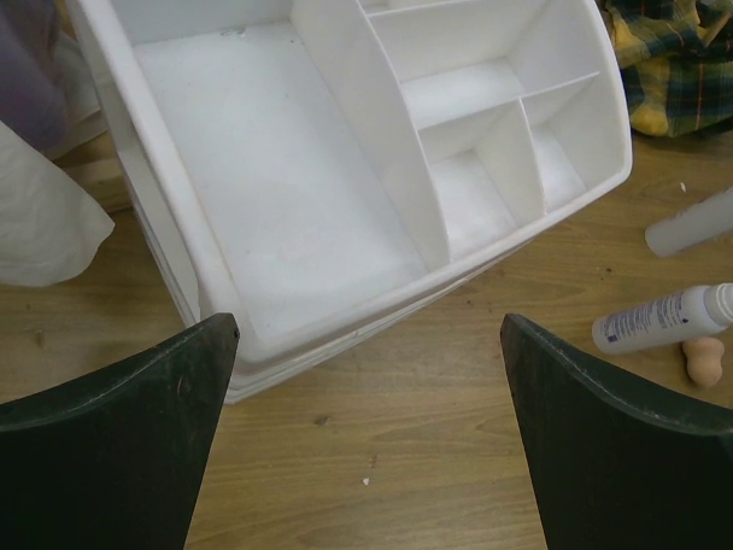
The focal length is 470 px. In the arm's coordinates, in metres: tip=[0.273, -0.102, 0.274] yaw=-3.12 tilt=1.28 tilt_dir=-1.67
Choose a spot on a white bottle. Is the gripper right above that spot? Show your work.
White bottle: at (699, 311)
Going straight down, the gripper lands at: (268, 403)
Offset right in the image ≈ 0.334 m
Offset up in the image ≈ 0.071 m
Image right, in the arm's axes = (cos(yaw), sin(yaw)) = (cos(-3.12), sin(-3.12)) = (-1.000, -0.022)
Image up, in the arm's axes = (-sin(yaw), cos(yaw)) = (0.022, -1.000)
Move = offset right × image right + offset up × image up = 0.334 × (-1.000, -0.022) + 0.071 × (0.022, -1.000) = (-0.332, -0.078) m
Goal = tip + move = (0.273, -0.102) + (-0.332, -0.078) = (-0.059, -0.180) m
Length of the move = √((-0.332)² + (-0.078)²) = 0.341 m
Lined up (within 0.02 m)? 0.341 ≥ 0.02, so no
